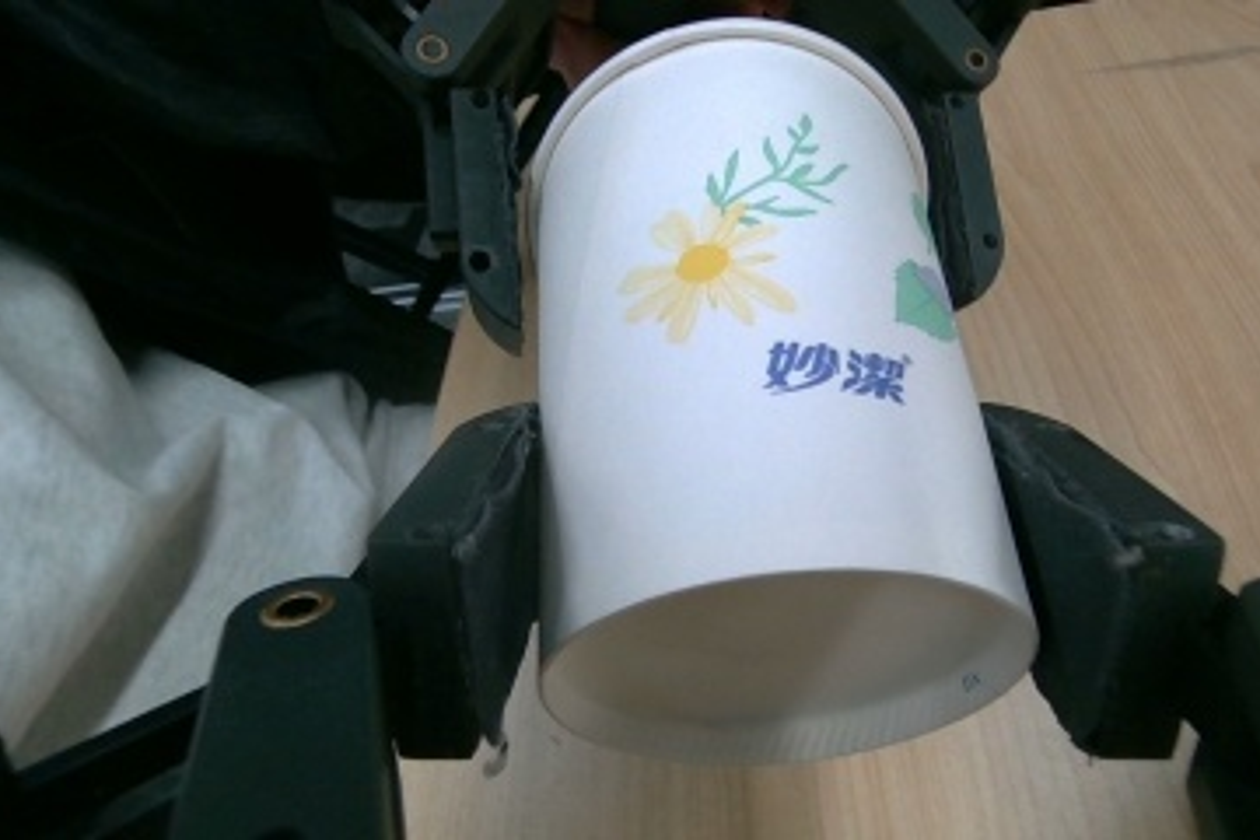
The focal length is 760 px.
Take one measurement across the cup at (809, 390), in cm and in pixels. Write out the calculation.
Physical size: about 4.8 cm
Edges: (541, 396), (972, 387)
Apparent size = sqrt((972 - 541)^2 + (396 - 387)^2) = 431 px
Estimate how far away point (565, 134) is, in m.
0.115
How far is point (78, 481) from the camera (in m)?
0.221
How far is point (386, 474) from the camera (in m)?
0.303
